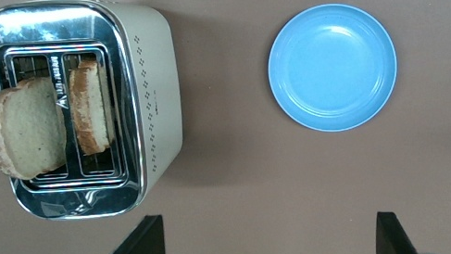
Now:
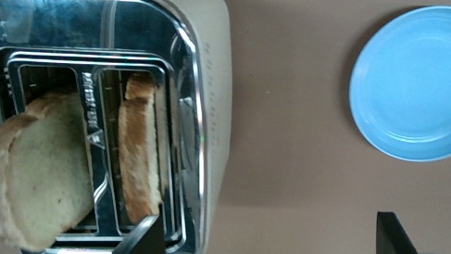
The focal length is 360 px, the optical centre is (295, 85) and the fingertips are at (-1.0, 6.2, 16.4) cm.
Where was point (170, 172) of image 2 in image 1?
[115, 125]
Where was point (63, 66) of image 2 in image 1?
[39, 54]
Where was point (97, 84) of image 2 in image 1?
[61, 64]
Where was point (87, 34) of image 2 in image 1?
[52, 31]
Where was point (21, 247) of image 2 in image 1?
[12, 175]
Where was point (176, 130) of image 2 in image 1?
[117, 94]
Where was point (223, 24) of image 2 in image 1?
[162, 32]
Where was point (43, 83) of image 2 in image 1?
[29, 72]
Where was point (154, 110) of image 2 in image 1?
[98, 78]
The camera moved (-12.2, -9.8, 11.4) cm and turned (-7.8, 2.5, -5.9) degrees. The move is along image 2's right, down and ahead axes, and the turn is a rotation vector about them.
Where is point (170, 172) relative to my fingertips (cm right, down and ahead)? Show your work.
Same point in image 1: (115, 125)
Lens distortion: small
Without the rotation = (115, 125) rotated by (7.8, -2.5, 5.9) degrees = (95, 56)
Shift in y = 56 - 172 = -116 px
Pixels from centre = 56 - 85 = -29 px
Depth = (focal length * move down - pixels from centre * move ahead) / shift = (360 * (-9.8) - (-29) * 11.4) / (-116) = (-3528 - (-330.6)) / (-116) = -3197.4 / (-116) = 27.6 cm
Right of the camera = (x - centre x) * depth / focal length = (170 - 295) * 27.6 / 360 = -9.6 cm
Down from the camera = (y - centre y) * depth / focal length = (172 - 85) * 27.6 / 360 = 6.7 cm
Offset = (right, down, depth) - fingertips = (-9.6, 6.7, 27.6) - (-1.0, 6.2, 16.4) = (-8.6, 0.5, 11.2) cm
Would closing now pinch that exact spot? no
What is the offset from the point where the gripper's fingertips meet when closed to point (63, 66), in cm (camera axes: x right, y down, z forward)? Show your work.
Same point in image 1: (39, 54)
Lens distortion: small
Without the rotation = (39, 54) rotated by (7.8, -2.5, 5.9) degrees = (15, -27)
Shift in y = -27 - 66 = -93 px
Pixels from centre = -27 - 85 = -112 px
Depth = (focal length * move down - pixels from centre * move ahead) / shift = (360 * (-9.8) - (-112) * 11.4) / (-93) = (-3528 - (-1276.8)) / (-93) = -2251.2 / (-93) = 24.2 cm
Right of the camera ~ -15.8 cm
Down from the camera ~ -1.3 cm
Offset = (right, down, depth) - fingertips = (-15.8, -1.3, 24.2) - (-1.0, 6.2, 16.4) = (-14.8, -7.5, 7.8) cm
Would closing now pinch that exact spot? no
